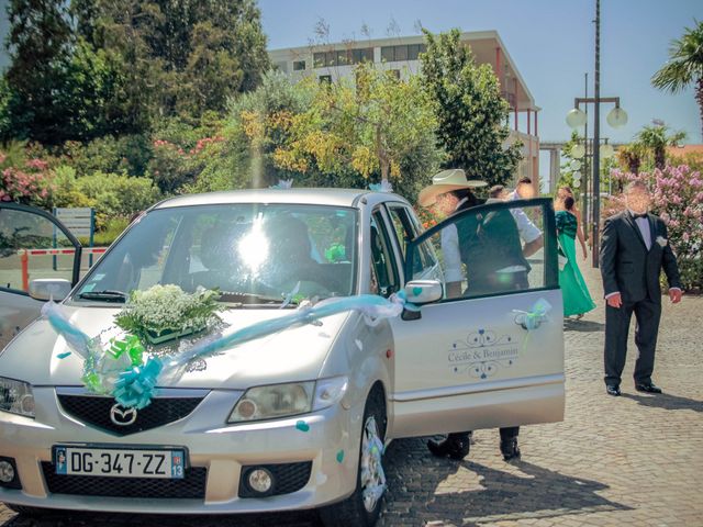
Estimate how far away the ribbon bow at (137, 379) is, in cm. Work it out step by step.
Endpoints: (150, 356), (133, 409)
Real size ≈ 24.9 cm
Size in pixels = √((150 − 133)² + (409 − 356)²) = 56 px
Focal length ≈ 940 px
Distance = focal length × real size / size in pixels = 940 × 24.9 / 56 = 418.0 cm
